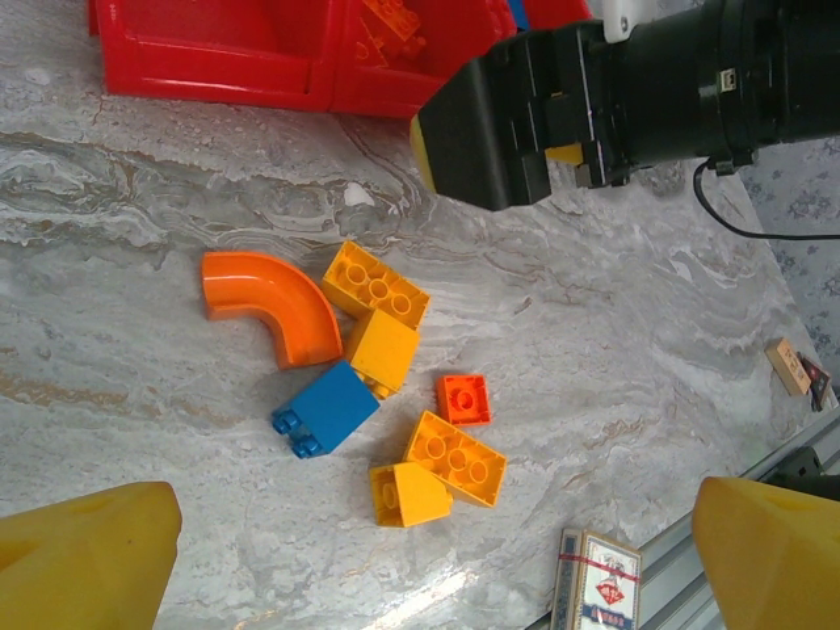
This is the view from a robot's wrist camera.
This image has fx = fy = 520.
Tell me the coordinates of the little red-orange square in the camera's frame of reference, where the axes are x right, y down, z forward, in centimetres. (2.3, 5.0, 32.7)
